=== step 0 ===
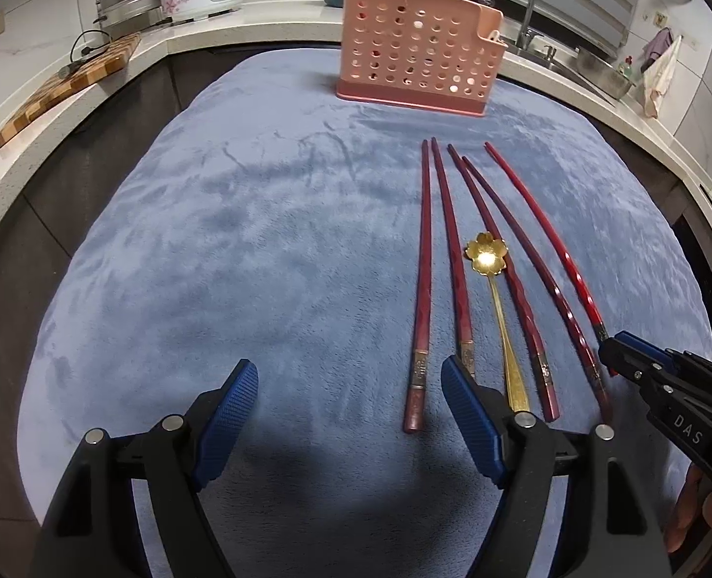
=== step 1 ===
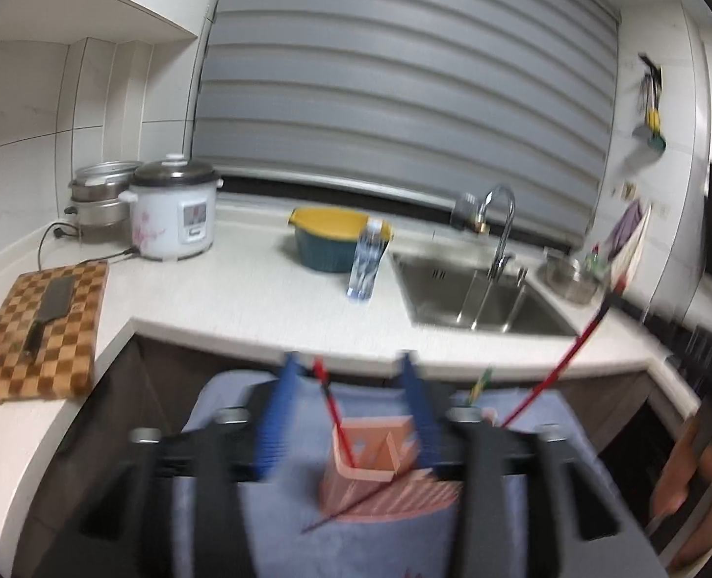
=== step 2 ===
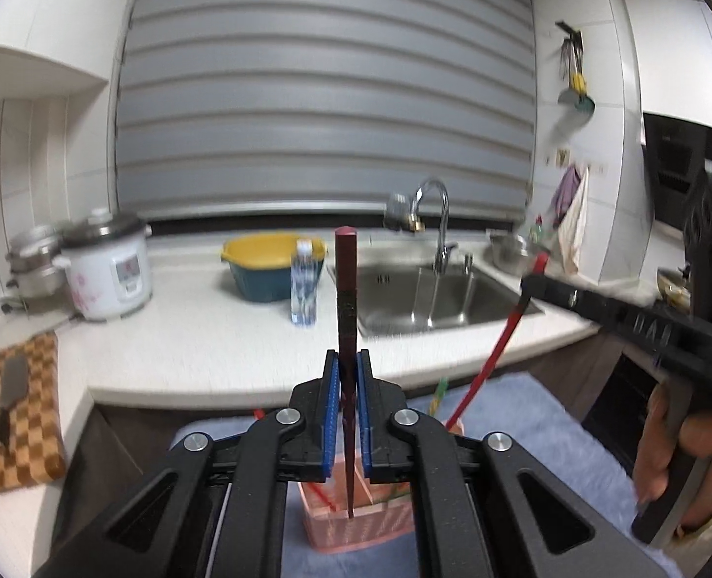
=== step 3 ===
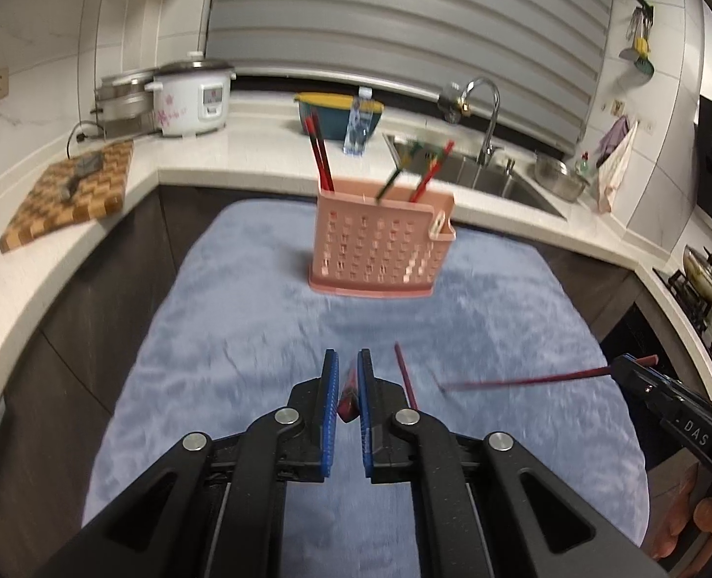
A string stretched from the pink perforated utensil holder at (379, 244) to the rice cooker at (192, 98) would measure 685 mm.
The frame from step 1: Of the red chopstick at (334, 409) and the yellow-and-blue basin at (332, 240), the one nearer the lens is the red chopstick.
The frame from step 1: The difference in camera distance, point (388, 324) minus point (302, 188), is -389 mm.
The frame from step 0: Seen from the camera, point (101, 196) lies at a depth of 354 mm.
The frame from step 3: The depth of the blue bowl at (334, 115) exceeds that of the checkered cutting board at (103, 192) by 344 mm.
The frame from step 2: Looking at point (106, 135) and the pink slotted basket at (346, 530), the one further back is point (106, 135).
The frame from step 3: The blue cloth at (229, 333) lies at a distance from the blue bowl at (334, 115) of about 651 mm.
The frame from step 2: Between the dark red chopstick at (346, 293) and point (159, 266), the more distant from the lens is point (159, 266).
